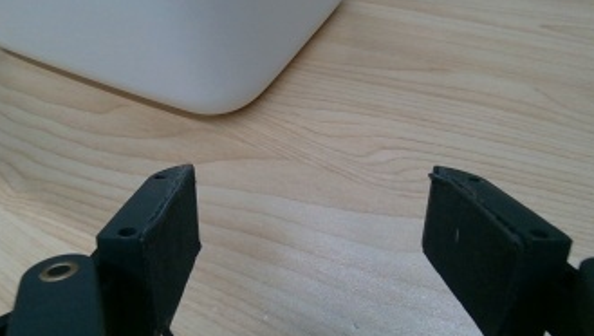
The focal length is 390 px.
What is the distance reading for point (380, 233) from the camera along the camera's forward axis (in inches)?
6.49

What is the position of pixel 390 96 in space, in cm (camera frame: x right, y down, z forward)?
(5.1, -3.9, 21.8)

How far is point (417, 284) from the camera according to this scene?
15.0 centimetres

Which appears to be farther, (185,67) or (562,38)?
(562,38)

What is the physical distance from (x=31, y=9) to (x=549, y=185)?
267 millimetres

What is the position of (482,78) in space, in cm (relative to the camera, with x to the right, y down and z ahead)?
(10.2, -4.9, 22.2)

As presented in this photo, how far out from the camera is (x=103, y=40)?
190mm

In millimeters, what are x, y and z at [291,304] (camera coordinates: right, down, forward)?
(-2, 52, 148)

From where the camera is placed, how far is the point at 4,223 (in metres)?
0.183

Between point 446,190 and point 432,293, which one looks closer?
point 446,190

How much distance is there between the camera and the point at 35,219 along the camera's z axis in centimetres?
18.3

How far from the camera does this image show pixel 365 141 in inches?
7.80

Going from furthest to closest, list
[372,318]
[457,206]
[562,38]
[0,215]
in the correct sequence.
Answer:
1. [562,38]
2. [0,215]
3. [372,318]
4. [457,206]

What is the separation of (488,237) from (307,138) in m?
0.133

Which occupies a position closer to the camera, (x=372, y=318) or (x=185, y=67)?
(x=372, y=318)

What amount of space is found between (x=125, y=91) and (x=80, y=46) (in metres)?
0.032

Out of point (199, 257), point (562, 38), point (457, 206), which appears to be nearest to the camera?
point (457, 206)

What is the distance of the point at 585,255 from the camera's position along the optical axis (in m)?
0.153

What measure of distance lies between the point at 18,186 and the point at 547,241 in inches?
9.00

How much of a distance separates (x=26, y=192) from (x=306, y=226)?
0.146m

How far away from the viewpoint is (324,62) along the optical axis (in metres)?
0.242

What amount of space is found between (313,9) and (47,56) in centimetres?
16.5

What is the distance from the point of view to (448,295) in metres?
0.147
